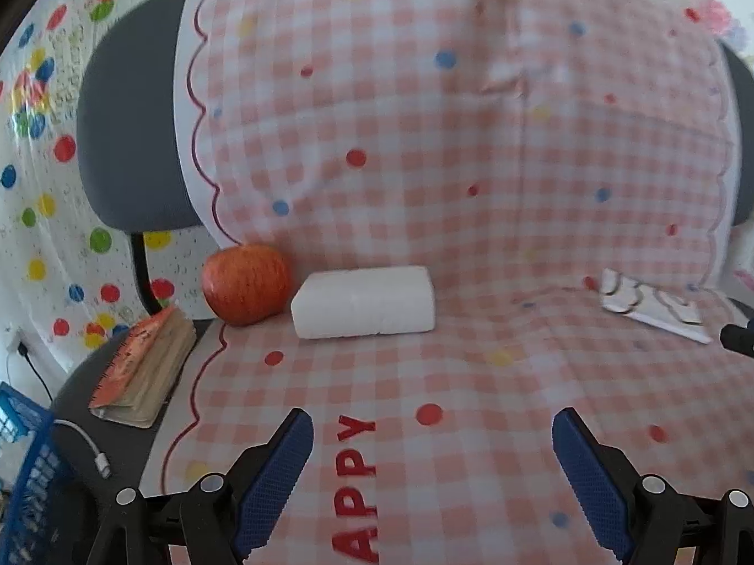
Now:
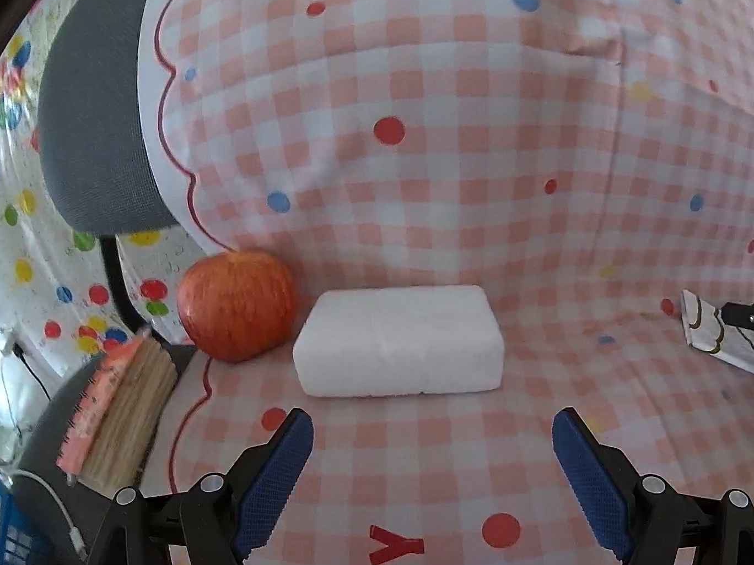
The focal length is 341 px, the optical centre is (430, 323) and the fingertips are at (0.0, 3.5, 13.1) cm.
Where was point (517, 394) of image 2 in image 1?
[449, 336]
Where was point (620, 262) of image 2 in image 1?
[540, 246]
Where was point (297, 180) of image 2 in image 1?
[294, 192]
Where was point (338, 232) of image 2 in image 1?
[322, 229]
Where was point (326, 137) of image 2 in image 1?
[314, 162]
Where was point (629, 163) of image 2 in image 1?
[536, 168]
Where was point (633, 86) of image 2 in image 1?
[534, 110]
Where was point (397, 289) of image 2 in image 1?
[364, 269]
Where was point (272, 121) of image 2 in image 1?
[277, 151]
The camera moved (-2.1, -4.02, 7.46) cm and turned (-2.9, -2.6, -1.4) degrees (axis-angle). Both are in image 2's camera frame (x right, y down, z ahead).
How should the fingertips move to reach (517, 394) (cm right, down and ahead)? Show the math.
In image 1: (449, 336)
Lens distortion: small
Corrected for the turn = (449, 336) rotated by (2.9, 2.6, 1.4) degrees = (464, 319)
Shift in y = 319 − 394 = -75 px
Pixels from centre = 319 − 323 = -4 px
Depth = (focal length × move down − pixels from centre × move ahead) / shift = (341 × (-4.02) − (-4) × 7.46) / (-75) = (-1370.82 − (-29.84)) / (-75) = -1340.98 / (-75) = 17.9 cm
Right of the camera ≈ 4.7 cm
Down from the camera ≈ 3.9 cm
From the fingertips = (right, down, depth) − fingertips = (4.7, 3.9, 17.9) − (0.0, 3.5, 13.1) = (4.7, 0.4, 4.8) cm
Between the fingers? no
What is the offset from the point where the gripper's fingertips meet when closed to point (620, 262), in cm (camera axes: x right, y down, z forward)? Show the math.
In image 1: (540, 246)
Lens distortion: too large to triangulate
Estimated depth ≈ 22.3 cm
Right of the camera ≈ 14.2 cm
Down from the camera ≈ -4.5 cm
From the fingertips = (right, down, depth) − fingertips = (14.2, -4.5, 22.3) − (0.0, 3.5, 13.1) = (14.2, -8.0, 9.2) cm
Between the fingers? no
